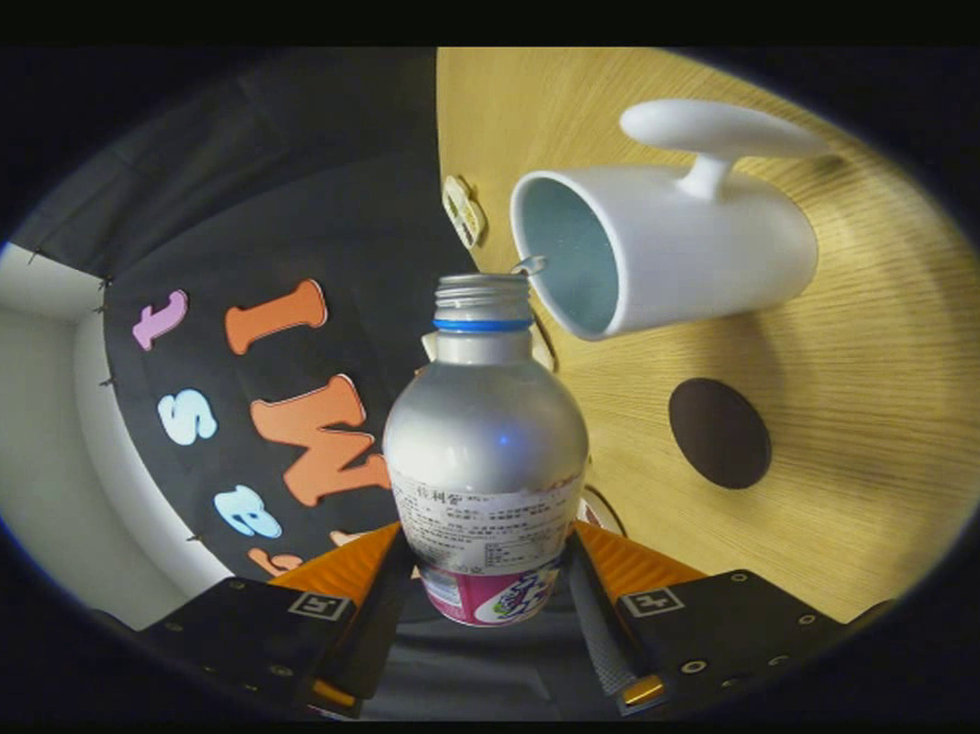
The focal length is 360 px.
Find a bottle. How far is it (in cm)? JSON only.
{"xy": [483, 432], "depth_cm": 9.1}
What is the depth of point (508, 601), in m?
0.114
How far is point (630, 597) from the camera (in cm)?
7.2
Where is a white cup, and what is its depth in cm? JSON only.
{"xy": [659, 215], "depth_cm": 7.2}
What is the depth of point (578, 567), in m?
0.107
